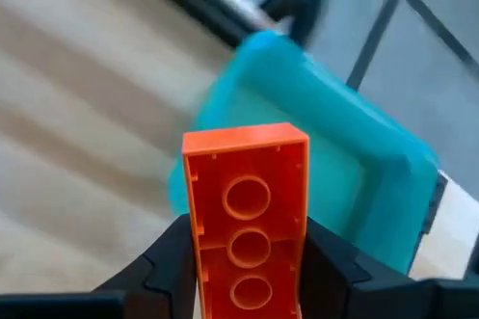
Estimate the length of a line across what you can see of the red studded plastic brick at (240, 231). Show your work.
Physical span ≈ 3.1 cm
Opposite edges: (193, 236), (305, 226)
Span in the image = sqrt((305 - 193)^2 + (236 - 226)^2) = 112 px
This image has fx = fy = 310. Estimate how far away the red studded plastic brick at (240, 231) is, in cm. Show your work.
Depth = focal length * physical span / span in the image = 310 * 3.1 / 112 = 8.6 cm
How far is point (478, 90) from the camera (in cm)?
180.6
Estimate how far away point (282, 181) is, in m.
0.081
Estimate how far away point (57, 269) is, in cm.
20.9
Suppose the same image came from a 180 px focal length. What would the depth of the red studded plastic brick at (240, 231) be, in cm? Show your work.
Depth = focal length * physical span / span in the image = 180 * 3.1 / 112 = 5.0 cm
